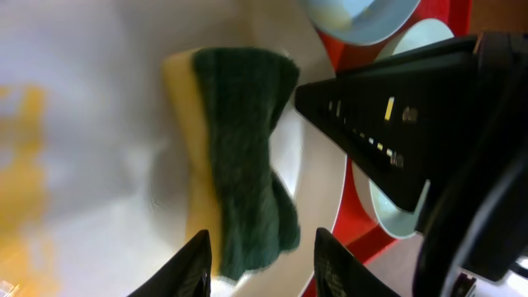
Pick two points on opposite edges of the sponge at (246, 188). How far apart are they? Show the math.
Physical size ≈ 8.9 cm
Endpoints: (228, 48), (257, 268)
Size in pixels = √((257 - 228)² + (268 - 48)²) = 222 px
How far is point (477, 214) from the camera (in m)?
0.085
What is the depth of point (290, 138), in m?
0.162
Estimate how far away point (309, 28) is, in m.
0.136
